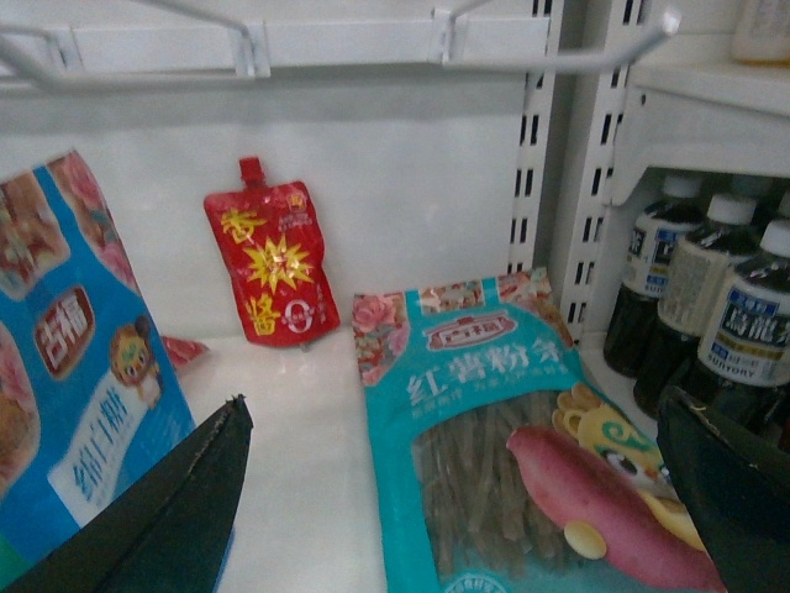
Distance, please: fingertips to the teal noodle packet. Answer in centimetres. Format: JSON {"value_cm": 23.3}
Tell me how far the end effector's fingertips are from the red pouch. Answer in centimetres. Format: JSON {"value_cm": 38.1}
